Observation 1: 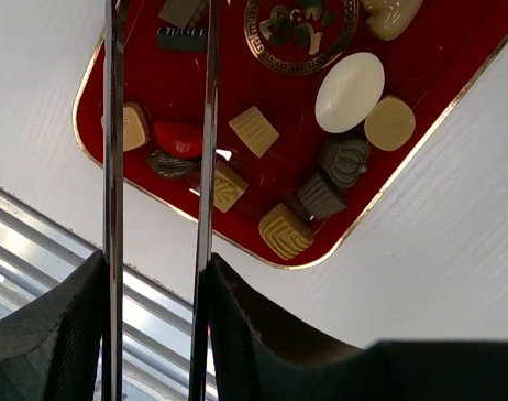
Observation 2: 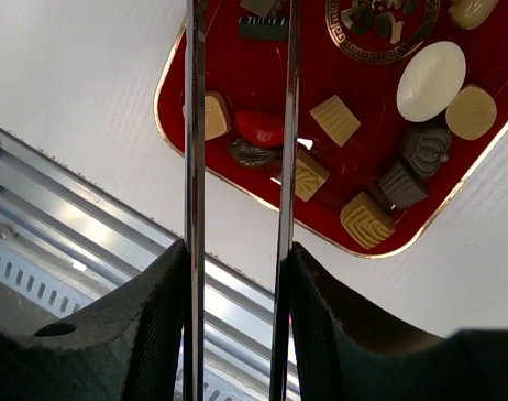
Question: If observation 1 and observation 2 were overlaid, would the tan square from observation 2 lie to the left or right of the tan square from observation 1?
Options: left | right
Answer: right

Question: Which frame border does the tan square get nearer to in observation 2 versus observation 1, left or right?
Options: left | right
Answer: right

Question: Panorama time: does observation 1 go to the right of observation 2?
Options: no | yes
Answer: yes

